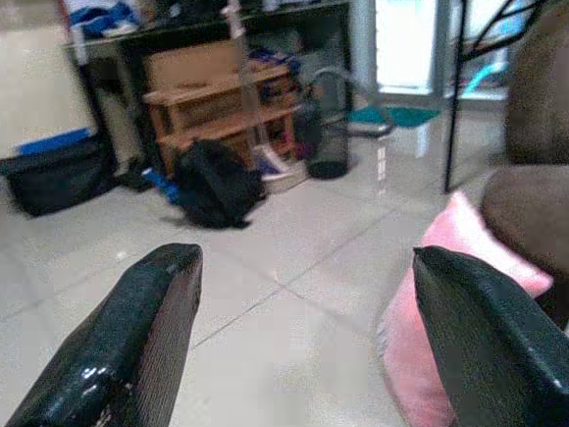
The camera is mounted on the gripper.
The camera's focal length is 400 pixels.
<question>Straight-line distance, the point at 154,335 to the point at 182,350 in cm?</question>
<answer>Roughly 2 centimetres in a straight line.</answer>
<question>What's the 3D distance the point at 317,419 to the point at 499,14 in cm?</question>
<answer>I get 123 centimetres.</answer>
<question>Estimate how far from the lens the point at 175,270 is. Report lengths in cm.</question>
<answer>8 centimetres.</answer>
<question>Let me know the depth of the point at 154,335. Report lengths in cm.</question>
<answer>Close to 7 centimetres.</answer>
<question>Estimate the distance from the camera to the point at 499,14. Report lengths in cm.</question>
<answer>121 centimetres or so.</answer>
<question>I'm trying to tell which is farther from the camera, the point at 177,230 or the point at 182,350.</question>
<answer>The point at 177,230 is more distant.</answer>
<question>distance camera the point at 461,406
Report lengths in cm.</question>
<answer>8 centimetres, roughly.</answer>
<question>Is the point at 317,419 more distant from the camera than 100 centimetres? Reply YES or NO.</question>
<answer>NO.</answer>
